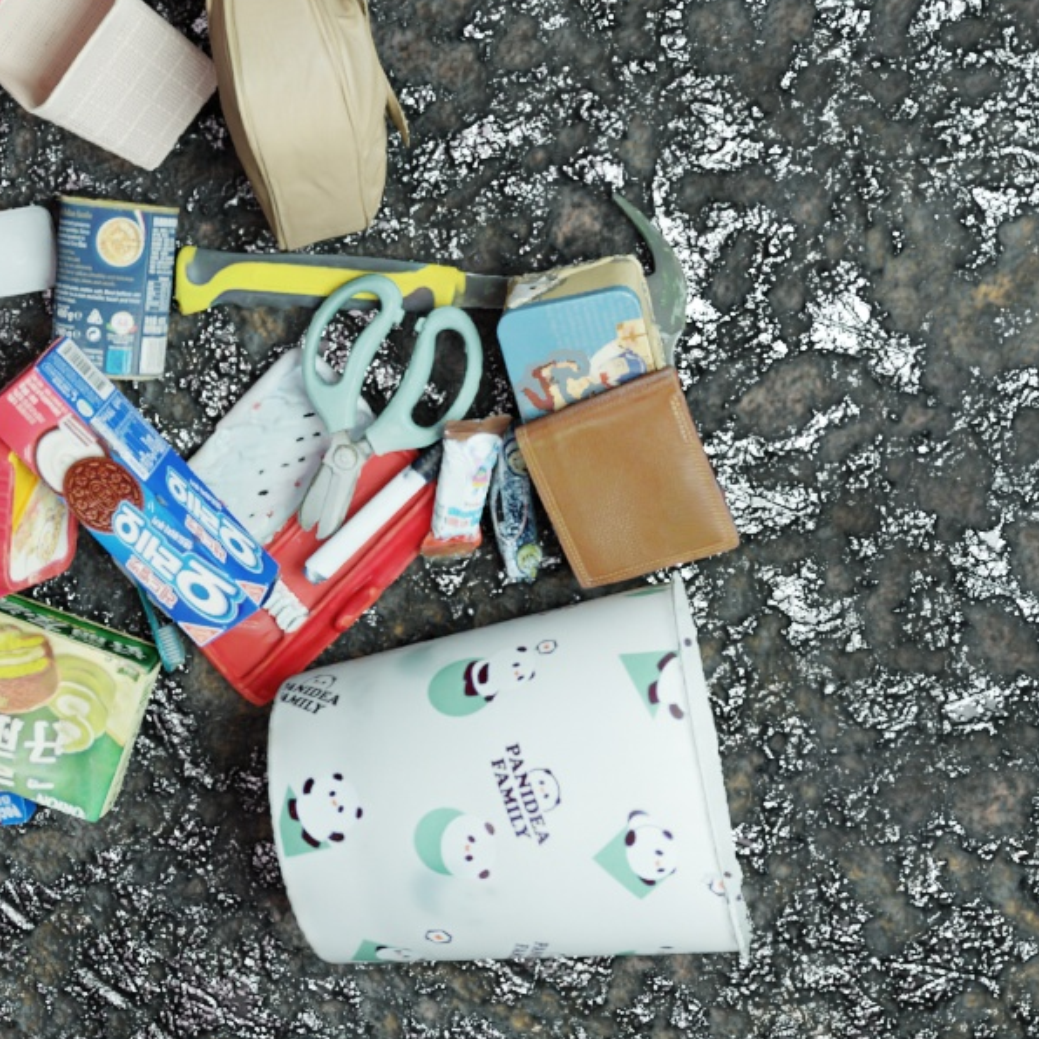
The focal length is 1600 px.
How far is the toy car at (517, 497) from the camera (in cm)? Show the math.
Opposite edges: (505, 436), (528, 582)
True size ~ 9.4 cm
Size in the image = sqrt((528 - 505)**2 + (582 - 436)**2) = 148 px
Depth = focal length * true size / size in the image = 1600 * 9.4 / 148 = 101.6 cm
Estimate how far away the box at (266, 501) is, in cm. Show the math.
Opposite edges: (419, 449), (216, 670)
True size ~ 19.8 cm
Size in the image = sqrt((419 - 216)**2 + (670 - 449)**2) = 300 px
Depth = focal length * true size / size in the image = 1600 * 19.8 / 300 = 105.6 cm
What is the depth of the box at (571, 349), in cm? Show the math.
Opposite edges: (499, 350), (654, 311)
True size ~ 9.7 cm
Size in the image = sqrt((654 - 499)**2 + (350 - 311)**2) = 160 px
Depth = focal length * true size / size in the image = 1600 * 9.7 / 160 = 97.0 cm
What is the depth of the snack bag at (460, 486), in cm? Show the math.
Opposite edges: (479, 419), (445, 558)
True size ~ 8.9 cm
Size in the image = sqrt((479 - 445)**2 + (558 - 419)**2) = 143 px
Depth = focal length * true size / size in the image = 1600 * 8.9 / 143 = 99.6 cm
